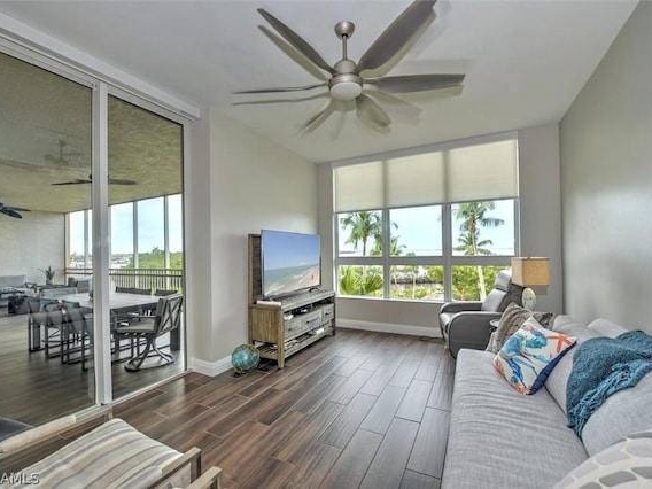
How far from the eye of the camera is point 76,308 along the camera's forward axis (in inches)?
94.9

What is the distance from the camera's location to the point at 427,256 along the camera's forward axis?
173 inches

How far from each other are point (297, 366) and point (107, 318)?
184 centimetres

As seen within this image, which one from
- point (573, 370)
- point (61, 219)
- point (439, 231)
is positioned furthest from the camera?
point (439, 231)

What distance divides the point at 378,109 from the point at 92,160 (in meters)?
2.30

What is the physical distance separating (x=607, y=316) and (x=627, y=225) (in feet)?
2.63

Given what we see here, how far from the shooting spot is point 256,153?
12.3 ft

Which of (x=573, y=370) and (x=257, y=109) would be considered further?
(x=257, y=109)

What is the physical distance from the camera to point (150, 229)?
295 centimetres

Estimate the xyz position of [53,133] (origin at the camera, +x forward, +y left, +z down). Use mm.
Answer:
(2211, 2037, -827)

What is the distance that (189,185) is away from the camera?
3.20 metres

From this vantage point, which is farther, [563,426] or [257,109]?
[257,109]

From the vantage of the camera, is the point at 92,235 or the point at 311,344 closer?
the point at 92,235

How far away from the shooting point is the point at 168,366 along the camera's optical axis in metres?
3.11

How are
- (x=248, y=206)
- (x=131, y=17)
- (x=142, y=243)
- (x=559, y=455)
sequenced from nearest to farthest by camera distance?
(x=559, y=455), (x=131, y=17), (x=142, y=243), (x=248, y=206)

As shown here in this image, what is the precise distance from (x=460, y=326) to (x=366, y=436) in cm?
147

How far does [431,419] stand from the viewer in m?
2.22

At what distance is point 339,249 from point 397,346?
1866 millimetres

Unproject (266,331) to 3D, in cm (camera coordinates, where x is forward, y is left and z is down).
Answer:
(334, 67, 97)

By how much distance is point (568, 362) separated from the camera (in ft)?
5.35

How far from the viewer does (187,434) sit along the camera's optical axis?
2.07 meters

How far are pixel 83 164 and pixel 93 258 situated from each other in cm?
76

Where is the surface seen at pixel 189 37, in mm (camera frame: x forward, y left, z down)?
(2082, 956, -1453)
